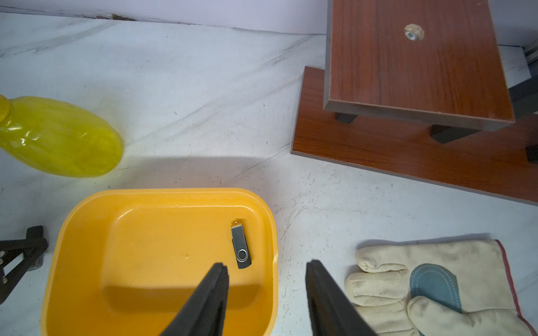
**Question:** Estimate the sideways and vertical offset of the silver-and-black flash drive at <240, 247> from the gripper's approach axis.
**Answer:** 3.7cm left, 12.6cm down

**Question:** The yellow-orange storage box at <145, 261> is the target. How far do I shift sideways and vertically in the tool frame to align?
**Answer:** 17.0cm left, 14.3cm down

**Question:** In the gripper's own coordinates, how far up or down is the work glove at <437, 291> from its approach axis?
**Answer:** 17.8cm down

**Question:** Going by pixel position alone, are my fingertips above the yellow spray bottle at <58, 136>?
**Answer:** no

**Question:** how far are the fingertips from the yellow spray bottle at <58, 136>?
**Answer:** 28.7cm

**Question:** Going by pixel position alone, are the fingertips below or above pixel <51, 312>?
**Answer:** above

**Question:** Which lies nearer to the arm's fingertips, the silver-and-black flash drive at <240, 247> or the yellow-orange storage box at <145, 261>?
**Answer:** the silver-and-black flash drive

